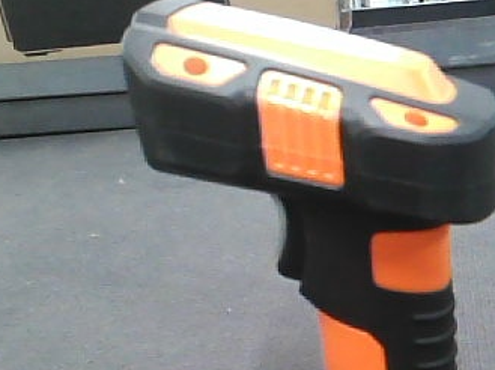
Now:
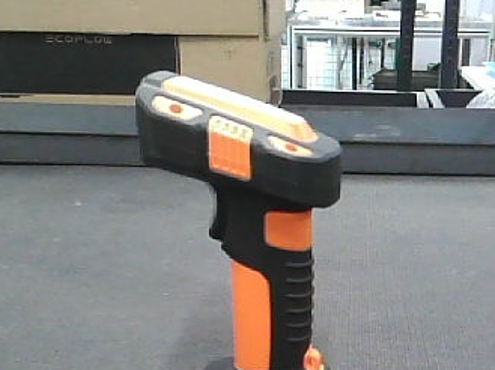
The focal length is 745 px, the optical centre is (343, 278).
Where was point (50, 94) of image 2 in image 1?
[81, 46]
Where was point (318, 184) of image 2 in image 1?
[471, 184]
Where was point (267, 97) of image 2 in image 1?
[335, 21]
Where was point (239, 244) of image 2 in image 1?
[330, 288]
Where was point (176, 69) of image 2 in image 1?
[218, 0]
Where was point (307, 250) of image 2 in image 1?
[446, 289]
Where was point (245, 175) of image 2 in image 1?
[334, 178]
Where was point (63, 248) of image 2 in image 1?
[102, 247]
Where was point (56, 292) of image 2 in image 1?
[89, 317]
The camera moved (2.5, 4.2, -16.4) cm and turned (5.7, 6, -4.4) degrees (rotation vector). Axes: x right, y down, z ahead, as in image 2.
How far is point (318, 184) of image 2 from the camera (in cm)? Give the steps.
Same point in image 1: (471, 184)
Lens distortion: small
With the camera's turn undone = (471, 184) rotated by (-5.7, -6, 4.4) degrees = (395, 266)
Shift in y = 266 − 184 = 82 px
Pixels from centre = 266 − 278 = -12 px
Depth = (focal length × move down − pixels from centre × move ahead) ÷ shift = (745 × 4.2 − (-12) × (-16.4)) ÷ 82 = (3129 − 196.8) ÷ 82 = 2932.2 ÷ 82 = 35.8 cm
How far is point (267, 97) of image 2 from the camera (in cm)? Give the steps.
Same point in image 1: (335, 21)
Lens distortion: small
With the camera's turn undone = (335, 21) rotated by (-5.7, -6, 4.4) degrees = (275, 98)
Shift in x = 275 − 267 = 8 px, too small to triangulate
Depth by eye ≈ 99.6 cm
